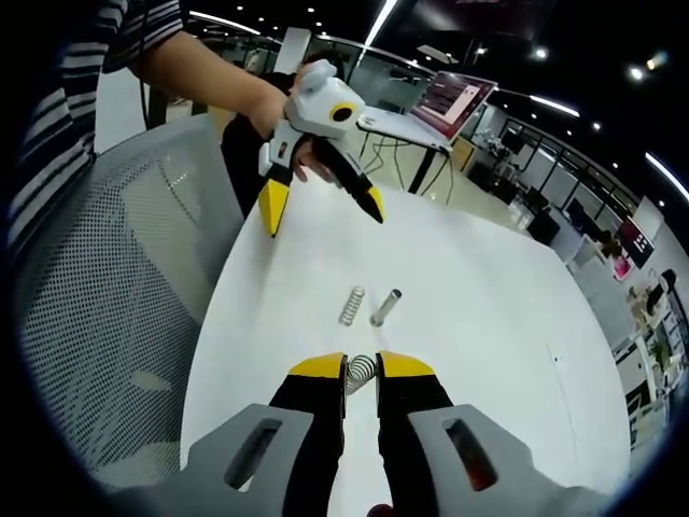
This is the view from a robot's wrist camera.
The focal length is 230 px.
Q1. How much farther than the point at column 167, row 270 is the point at column 478, row 379 from the camera in centimeters?
A1. 5.5 cm

Q2. Report the depth value at the point at column 388, row 281. Answer in centimeters.
A2. 31.9 cm

Q3. Distance of the point at column 547, row 296 from camera < 20 cm?
A3. no

